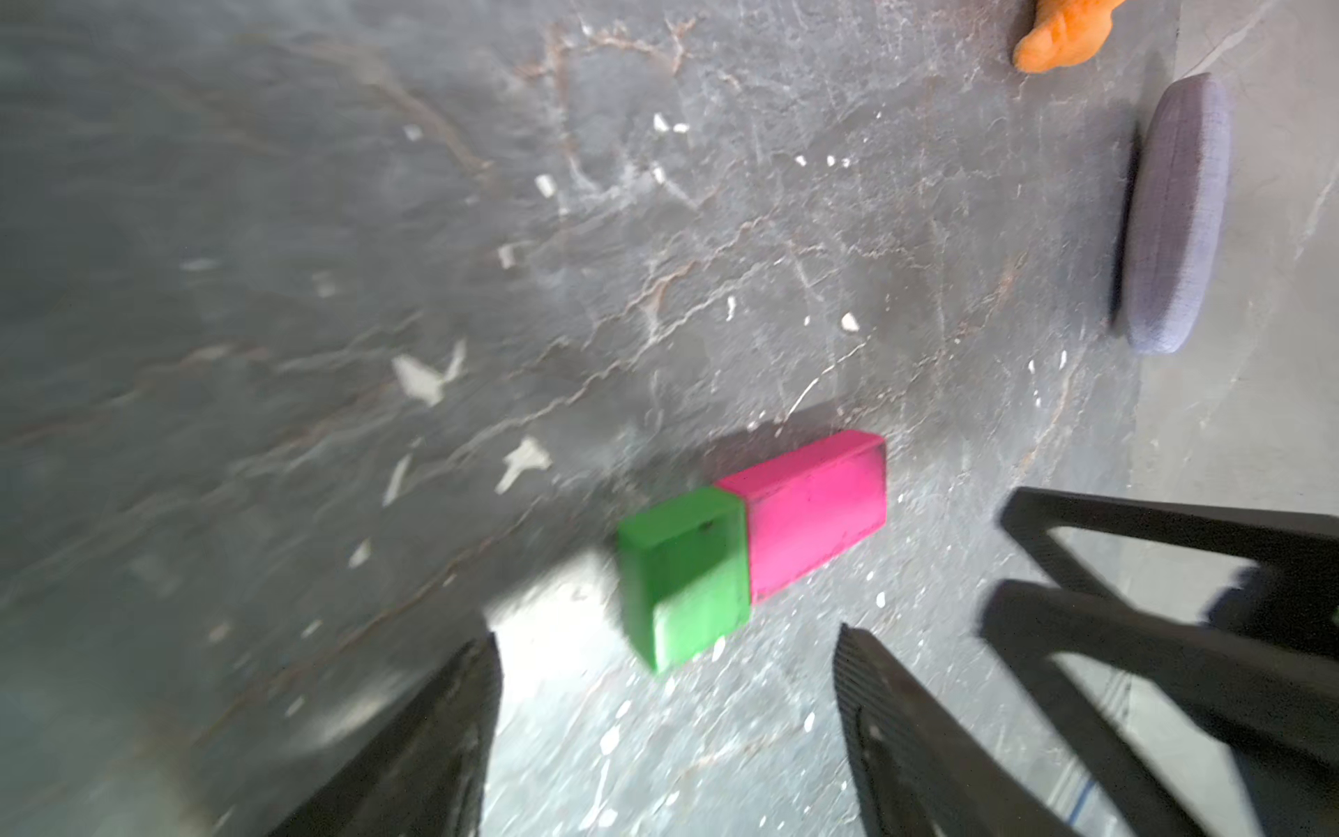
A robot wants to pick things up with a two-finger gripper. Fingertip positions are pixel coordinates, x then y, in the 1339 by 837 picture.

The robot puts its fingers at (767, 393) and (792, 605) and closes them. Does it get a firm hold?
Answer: Yes

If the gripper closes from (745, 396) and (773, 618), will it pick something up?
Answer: Yes

